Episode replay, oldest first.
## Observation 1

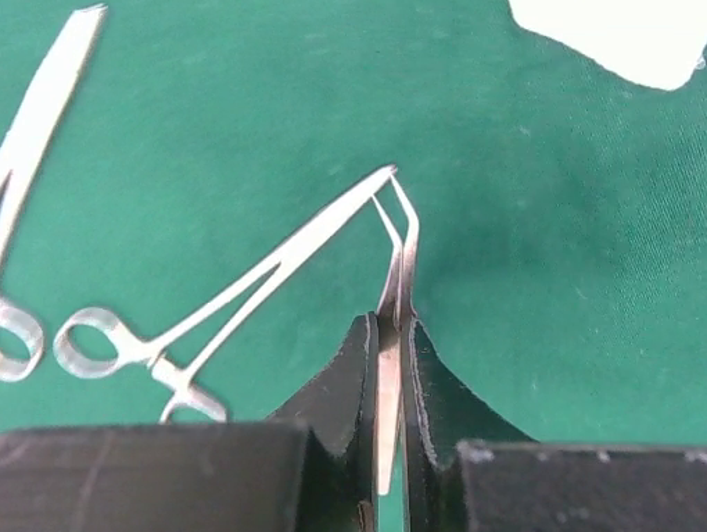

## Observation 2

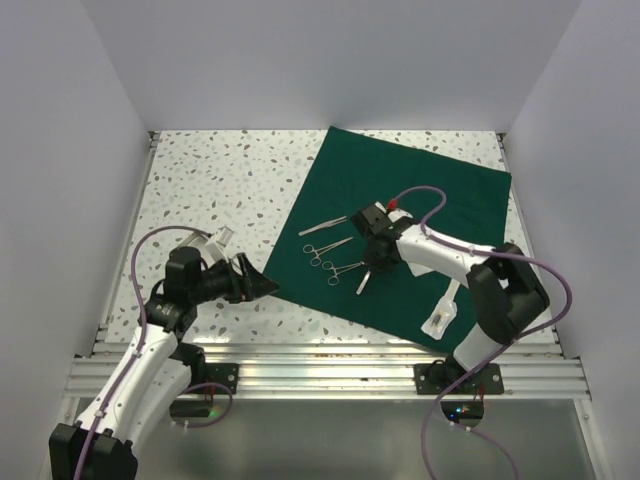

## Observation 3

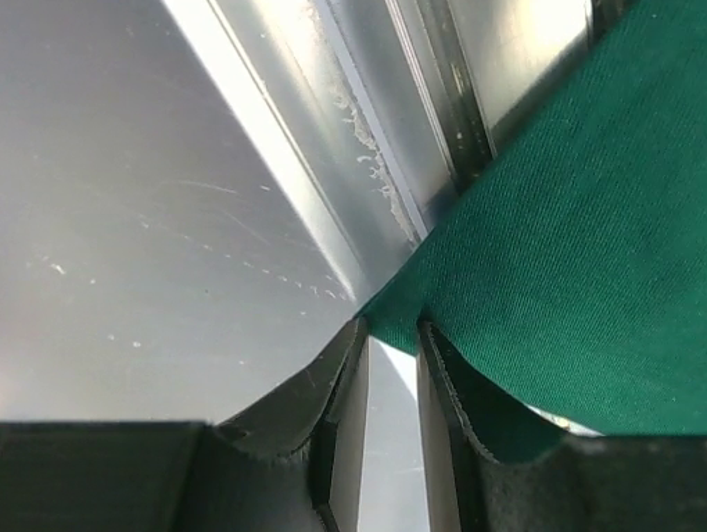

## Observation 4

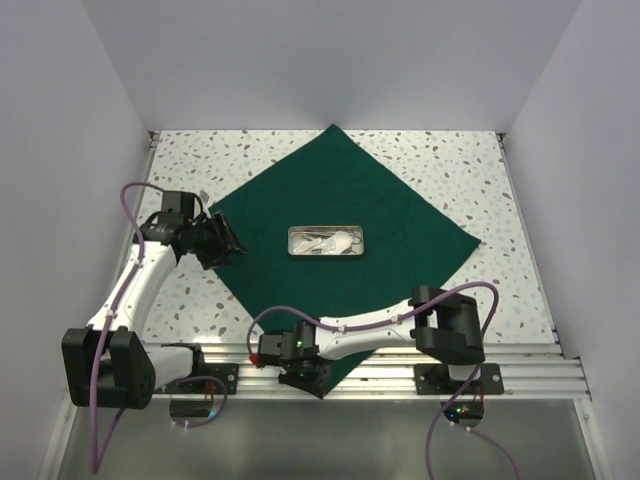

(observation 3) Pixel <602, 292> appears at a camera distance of 0.12 metres.
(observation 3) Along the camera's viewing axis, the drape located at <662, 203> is 0.10 metres out.
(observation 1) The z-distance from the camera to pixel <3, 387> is 0.23 metres.
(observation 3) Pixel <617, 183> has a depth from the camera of 0.10 metres.
